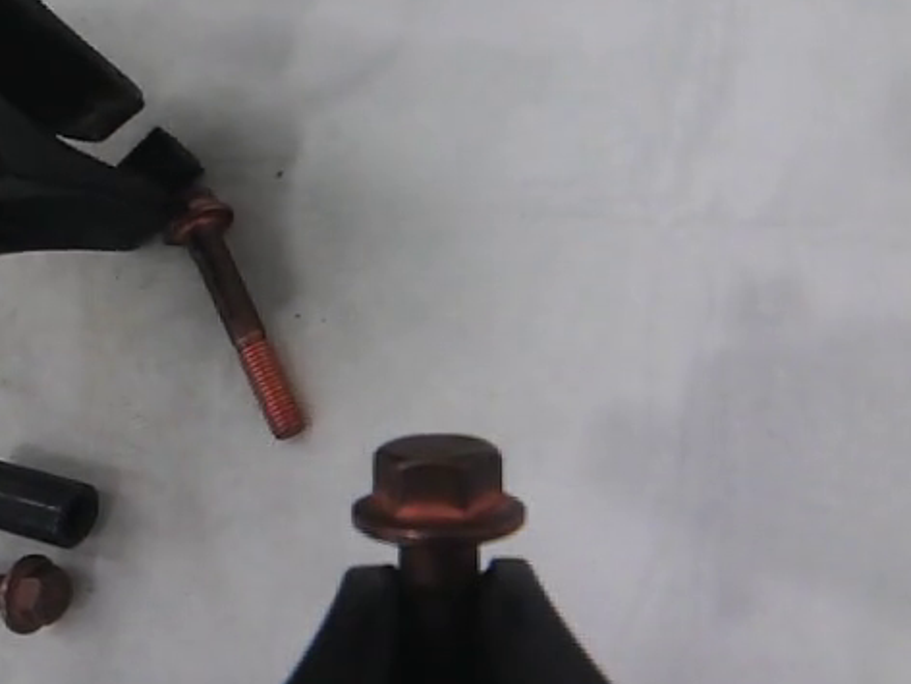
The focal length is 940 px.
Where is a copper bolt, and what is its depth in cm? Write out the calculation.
Pixel: (199, 230)
Edges: (189, 206), (304, 418)
Apparent span = sqrt((304 - 189)**2 + (418 - 206)**2) = 241 px
True span ~ 6.7 cm
Depth = focal length * true span / apparent span = 940 * 6.7 / 241 = 26.1 cm
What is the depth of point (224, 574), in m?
0.255
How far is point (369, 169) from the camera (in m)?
0.265
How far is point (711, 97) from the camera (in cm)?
24.6
